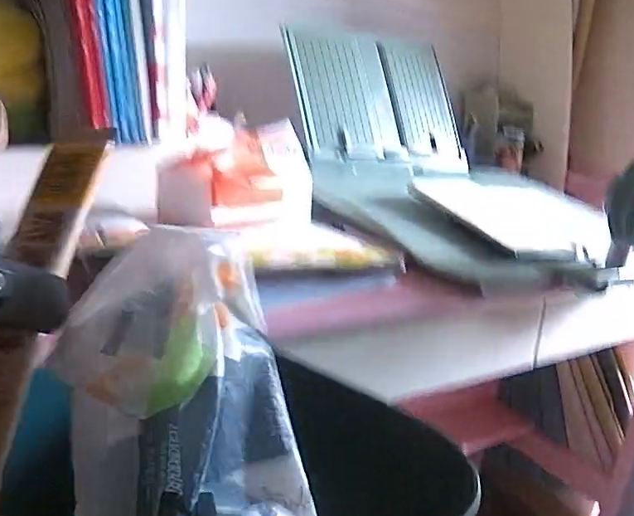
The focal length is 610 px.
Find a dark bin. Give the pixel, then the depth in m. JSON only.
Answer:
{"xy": [384, 462], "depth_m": 0.313}

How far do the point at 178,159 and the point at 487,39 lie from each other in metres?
0.911

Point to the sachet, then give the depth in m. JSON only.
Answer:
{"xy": [12, 346], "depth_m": 0.172}

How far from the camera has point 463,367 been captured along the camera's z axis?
1.841 feet

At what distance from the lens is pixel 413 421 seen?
305 mm

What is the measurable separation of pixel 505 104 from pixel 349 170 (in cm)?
53.3

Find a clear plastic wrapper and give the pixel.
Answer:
[177,379]

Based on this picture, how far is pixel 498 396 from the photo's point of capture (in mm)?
1421

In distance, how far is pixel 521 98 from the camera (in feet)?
4.051

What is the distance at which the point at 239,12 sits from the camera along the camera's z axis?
0.934 meters

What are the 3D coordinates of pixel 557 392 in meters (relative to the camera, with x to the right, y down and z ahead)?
(0.542, 0.272, 1.274)

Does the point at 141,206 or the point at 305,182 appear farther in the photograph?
the point at 141,206

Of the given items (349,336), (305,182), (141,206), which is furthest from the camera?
(141,206)

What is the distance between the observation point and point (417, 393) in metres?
0.537

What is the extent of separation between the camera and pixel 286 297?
455 millimetres

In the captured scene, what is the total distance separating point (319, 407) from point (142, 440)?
0.730 feet

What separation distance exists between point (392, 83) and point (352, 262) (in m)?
0.565

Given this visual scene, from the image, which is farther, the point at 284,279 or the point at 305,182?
the point at 305,182

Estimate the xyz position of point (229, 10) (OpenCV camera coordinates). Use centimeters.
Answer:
(-12.2, -39.7, 92.3)

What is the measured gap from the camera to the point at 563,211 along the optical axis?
0.756 meters
